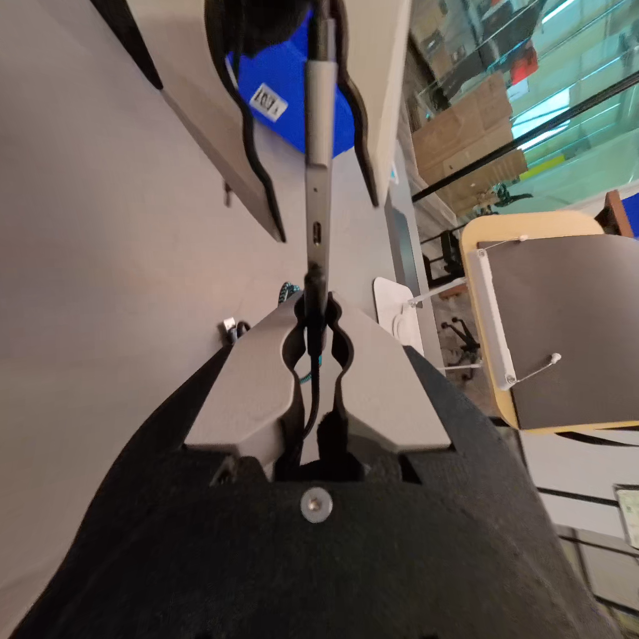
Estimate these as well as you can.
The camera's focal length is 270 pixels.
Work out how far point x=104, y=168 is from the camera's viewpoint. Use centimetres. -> 22.7cm.
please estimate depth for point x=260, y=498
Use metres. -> 0.050m.
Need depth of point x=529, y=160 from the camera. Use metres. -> 4.301m.
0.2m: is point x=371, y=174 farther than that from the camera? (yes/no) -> No.
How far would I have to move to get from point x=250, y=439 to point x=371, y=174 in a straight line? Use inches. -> 4.2in.
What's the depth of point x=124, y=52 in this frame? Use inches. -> 10.2in.
